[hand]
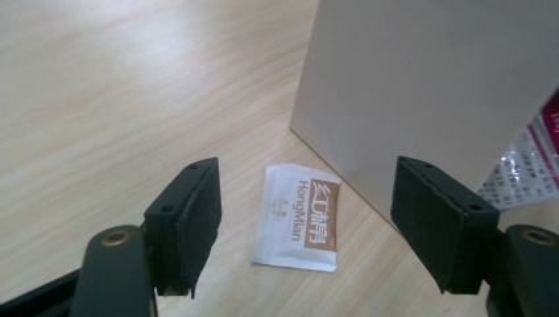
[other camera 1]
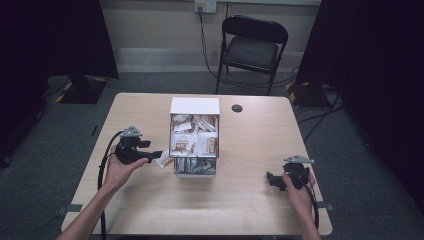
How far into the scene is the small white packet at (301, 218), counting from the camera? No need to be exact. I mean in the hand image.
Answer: 17 cm.
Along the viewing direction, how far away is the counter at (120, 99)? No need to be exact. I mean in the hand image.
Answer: 21 cm.
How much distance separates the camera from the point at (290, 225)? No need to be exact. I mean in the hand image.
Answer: 17 cm.
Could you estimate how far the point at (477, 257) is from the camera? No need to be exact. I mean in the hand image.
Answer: 7 cm.
